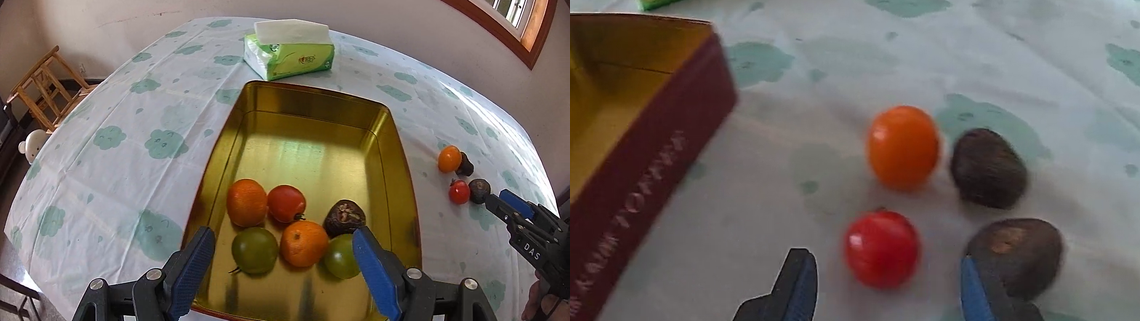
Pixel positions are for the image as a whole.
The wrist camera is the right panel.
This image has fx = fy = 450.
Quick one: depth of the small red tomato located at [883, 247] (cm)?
16.6 centimetres
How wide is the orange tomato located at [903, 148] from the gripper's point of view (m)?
0.033 metres
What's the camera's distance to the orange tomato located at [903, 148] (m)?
0.192 metres
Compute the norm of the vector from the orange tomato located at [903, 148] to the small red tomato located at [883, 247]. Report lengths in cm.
4.6 centimetres
